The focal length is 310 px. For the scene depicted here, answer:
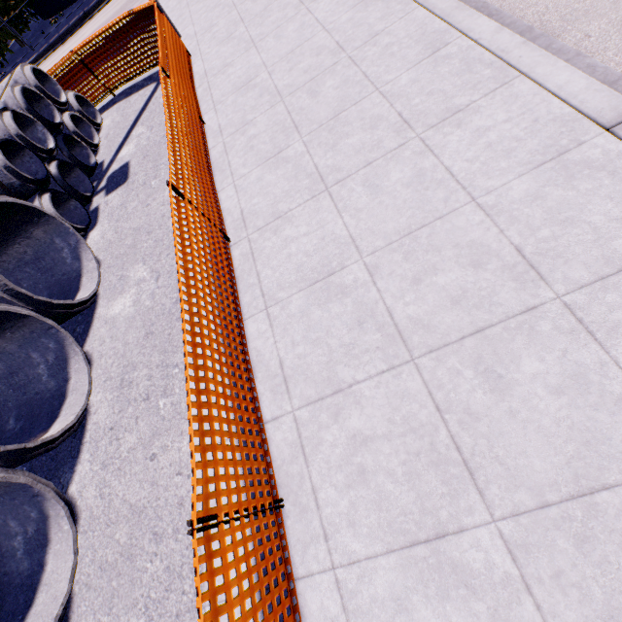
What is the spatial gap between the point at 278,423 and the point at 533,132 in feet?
12.9

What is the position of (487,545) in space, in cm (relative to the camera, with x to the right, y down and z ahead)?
(120, 160, 212)

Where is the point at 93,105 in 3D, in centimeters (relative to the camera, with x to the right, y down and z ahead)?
(-626, -593, 897)

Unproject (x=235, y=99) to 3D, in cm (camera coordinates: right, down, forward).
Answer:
(-146, -409, 602)

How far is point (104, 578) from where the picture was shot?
11.0ft

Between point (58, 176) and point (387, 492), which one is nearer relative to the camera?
point (387, 492)

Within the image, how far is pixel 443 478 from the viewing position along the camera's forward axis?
2.36 meters

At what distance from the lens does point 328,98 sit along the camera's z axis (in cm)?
483

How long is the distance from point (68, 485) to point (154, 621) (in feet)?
6.97

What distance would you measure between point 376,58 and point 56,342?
6.49 meters

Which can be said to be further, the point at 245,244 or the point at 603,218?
the point at 245,244

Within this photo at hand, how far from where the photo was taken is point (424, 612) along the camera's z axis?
211cm

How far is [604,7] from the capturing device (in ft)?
12.3

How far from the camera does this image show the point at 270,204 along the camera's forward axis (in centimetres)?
440

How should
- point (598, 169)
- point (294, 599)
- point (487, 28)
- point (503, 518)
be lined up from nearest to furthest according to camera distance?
point (503, 518)
point (294, 599)
point (598, 169)
point (487, 28)

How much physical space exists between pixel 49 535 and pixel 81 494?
1.57ft

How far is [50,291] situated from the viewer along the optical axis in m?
6.06

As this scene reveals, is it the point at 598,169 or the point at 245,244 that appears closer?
the point at 598,169

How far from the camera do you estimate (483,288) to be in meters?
2.79

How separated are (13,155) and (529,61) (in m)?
8.78

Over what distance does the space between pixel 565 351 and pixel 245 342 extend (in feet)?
9.78

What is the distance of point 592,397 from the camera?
2.20 m

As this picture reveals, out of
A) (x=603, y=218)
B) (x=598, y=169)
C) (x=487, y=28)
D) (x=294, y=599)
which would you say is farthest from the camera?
(x=487, y=28)
